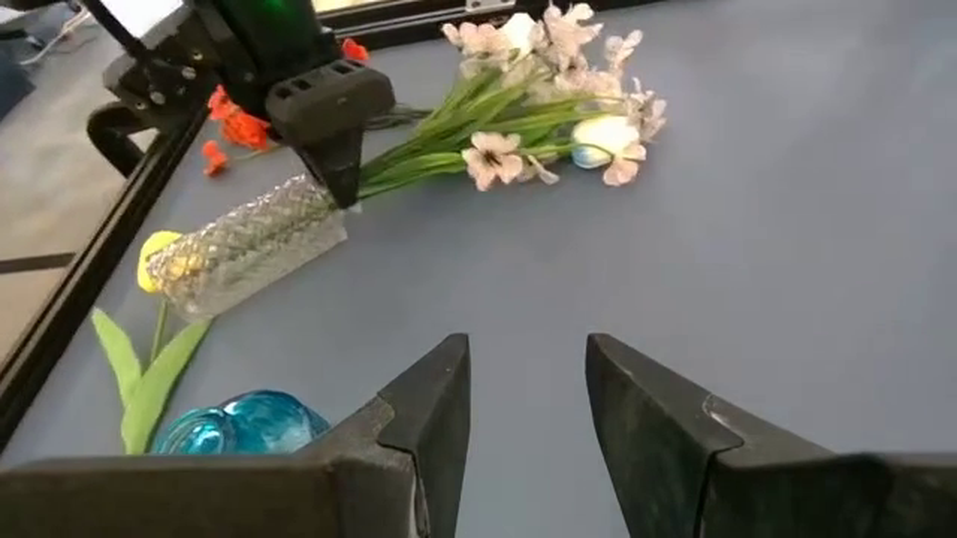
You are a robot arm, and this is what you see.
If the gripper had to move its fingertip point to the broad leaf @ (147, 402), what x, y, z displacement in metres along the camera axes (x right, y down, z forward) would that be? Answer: (-0.217, 0.061, 0.185)
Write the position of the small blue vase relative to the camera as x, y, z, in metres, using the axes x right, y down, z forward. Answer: (-0.084, 0.056, 0.181)
